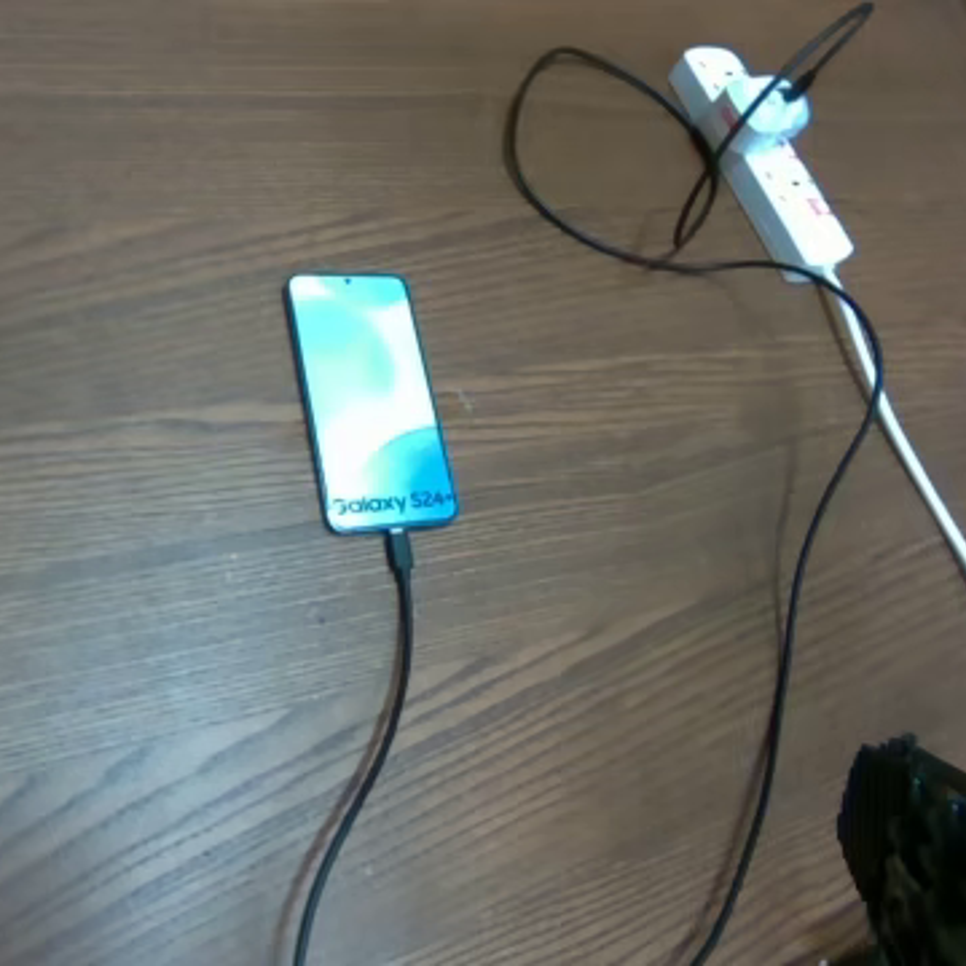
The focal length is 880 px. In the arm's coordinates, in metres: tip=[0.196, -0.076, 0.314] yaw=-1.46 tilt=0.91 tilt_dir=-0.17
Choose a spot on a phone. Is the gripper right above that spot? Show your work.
Phone: at (385, 481)
Where the gripper would land: (132, 841)
Gap right in the image ≈ 0.111 m
Gap up in the image ≈ 0.184 m
Image right, in the arm's axes = (cos(yaw), sin(yaw)) = (cos(-1.46), sin(-1.46)) = (0.111, -0.994)
Image up, in the arm's axes = (-sin(yaw), cos(yaw)) = (0.994, 0.111)
Move = gap right × image right + gap up × image up = 0.111 × (0.111, -0.994) + 0.184 × (0.994, 0.111) = (0.195, -0.090) m
Goal = tip + move = (0.196, -0.076) + (0.195, -0.090) = (0.391, -0.166) m
Length of the move = √(0.195² + (-0.090)²) = 0.215 m
Lined up (within 0.02 m)? 0.215 ≥ 0.02, so no
